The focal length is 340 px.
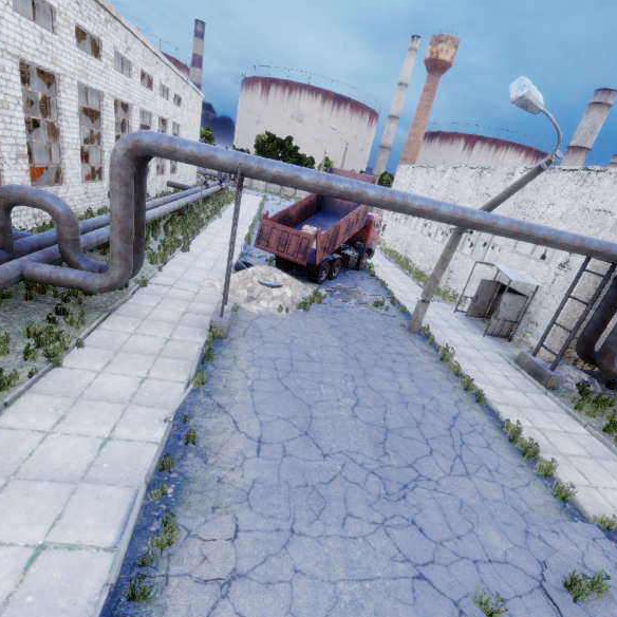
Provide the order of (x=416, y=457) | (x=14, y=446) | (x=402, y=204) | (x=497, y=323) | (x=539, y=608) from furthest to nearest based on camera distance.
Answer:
(x=497, y=323) > (x=402, y=204) > (x=416, y=457) > (x=14, y=446) > (x=539, y=608)

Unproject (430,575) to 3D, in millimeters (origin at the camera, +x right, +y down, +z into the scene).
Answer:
(1941, 4247, 5245)

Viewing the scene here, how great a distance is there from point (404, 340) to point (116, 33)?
993 inches

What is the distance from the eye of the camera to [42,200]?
9683 mm

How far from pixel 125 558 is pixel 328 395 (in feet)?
18.4

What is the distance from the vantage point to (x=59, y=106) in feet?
56.1

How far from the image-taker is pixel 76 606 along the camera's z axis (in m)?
3.95

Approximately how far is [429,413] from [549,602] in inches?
177

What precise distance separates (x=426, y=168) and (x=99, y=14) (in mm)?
24320

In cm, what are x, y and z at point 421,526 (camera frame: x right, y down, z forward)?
(204, 397, 602)

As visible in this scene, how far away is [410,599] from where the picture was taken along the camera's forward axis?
15.9 feet

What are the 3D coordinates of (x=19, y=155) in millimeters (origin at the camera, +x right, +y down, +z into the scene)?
(-12502, -6588, 14787)

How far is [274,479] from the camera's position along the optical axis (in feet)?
20.5

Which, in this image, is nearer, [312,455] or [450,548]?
[450,548]

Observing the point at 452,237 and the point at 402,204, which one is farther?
the point at 452,237

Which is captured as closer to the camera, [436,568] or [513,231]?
[436,568]

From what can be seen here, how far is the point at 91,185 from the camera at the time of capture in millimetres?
21023

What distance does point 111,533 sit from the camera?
4.78m

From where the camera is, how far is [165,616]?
4003 mm

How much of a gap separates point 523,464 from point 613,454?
3581 mm

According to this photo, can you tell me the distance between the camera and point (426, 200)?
9.75 metres

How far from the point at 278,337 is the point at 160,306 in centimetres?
427

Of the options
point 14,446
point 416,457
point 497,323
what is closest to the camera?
point 14,446
